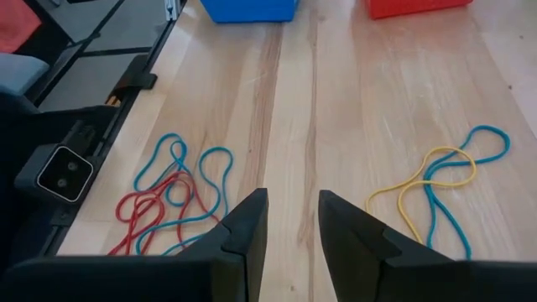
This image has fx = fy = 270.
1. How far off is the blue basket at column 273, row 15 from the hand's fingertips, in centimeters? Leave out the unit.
35.0
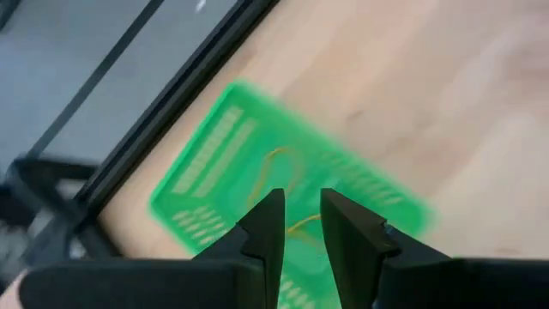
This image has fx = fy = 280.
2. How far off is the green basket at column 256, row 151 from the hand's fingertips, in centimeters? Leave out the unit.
13.6
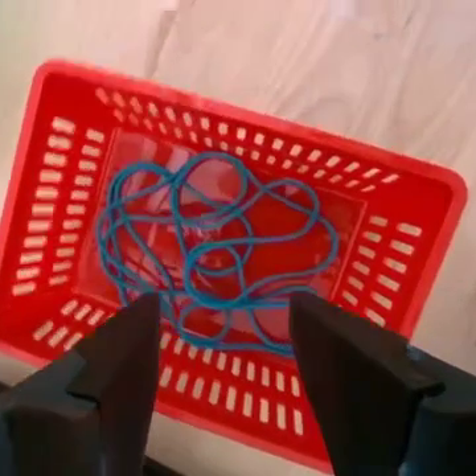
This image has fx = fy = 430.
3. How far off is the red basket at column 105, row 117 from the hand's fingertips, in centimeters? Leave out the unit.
11.6
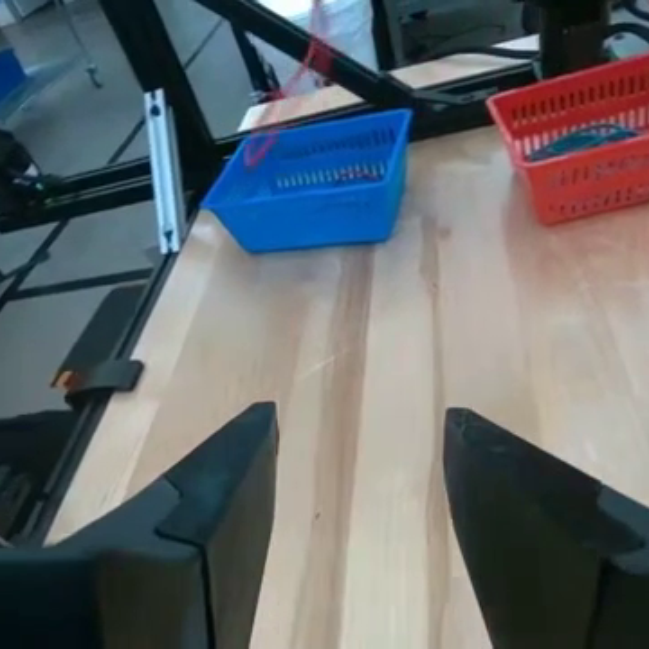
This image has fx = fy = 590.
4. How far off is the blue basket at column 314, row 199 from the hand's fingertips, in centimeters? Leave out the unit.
33.5
